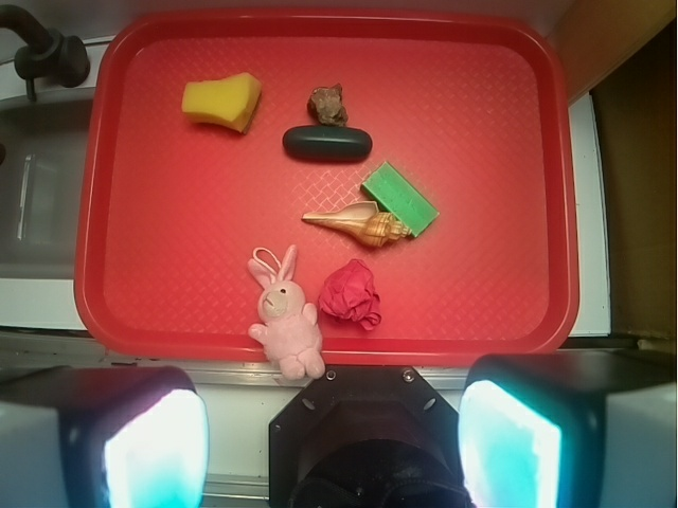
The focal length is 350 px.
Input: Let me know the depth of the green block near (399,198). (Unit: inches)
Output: 11.0
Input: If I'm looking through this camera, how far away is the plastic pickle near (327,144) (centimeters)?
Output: 28.3
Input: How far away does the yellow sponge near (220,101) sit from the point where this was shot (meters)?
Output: 0.278
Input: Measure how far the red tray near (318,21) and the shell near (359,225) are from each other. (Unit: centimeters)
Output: 19.0
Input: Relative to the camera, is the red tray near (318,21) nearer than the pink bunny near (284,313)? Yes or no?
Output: no
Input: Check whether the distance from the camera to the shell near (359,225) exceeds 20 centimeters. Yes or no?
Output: yes
